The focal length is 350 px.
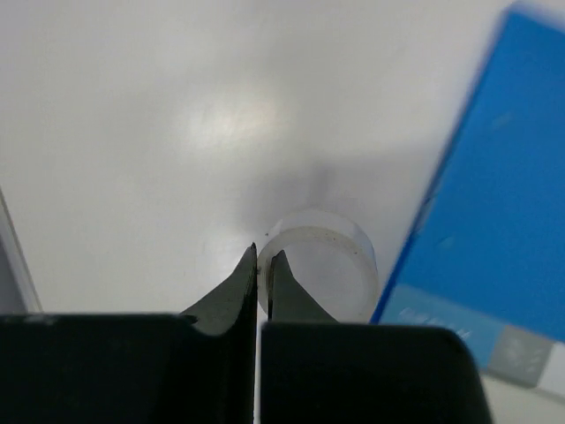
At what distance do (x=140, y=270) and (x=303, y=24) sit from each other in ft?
0.66

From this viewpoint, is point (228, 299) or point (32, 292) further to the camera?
point (32, 292)

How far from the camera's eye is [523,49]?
224mm

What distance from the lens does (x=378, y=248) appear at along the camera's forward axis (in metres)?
0.25

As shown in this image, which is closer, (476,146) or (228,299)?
(228,299)

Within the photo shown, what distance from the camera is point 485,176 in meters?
0.23

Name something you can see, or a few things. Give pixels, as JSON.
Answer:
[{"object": "small translucent tape ring", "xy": [331, 265]}]

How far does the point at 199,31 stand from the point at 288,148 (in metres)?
0.10

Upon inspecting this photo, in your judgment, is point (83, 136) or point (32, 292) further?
point (32, 292)

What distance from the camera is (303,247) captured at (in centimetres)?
24.7

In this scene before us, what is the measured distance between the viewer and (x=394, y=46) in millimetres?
227

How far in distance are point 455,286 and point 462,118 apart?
116mm

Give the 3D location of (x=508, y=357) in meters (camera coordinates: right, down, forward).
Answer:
(0.167, 0.106, 0.252)

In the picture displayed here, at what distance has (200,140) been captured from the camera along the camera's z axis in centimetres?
23.4

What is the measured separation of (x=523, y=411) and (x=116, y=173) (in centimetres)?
36.1

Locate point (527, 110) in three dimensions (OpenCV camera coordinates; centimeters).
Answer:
(16.6, -6.9, 23.0)

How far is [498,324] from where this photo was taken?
0.813ft

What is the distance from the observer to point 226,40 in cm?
22.4
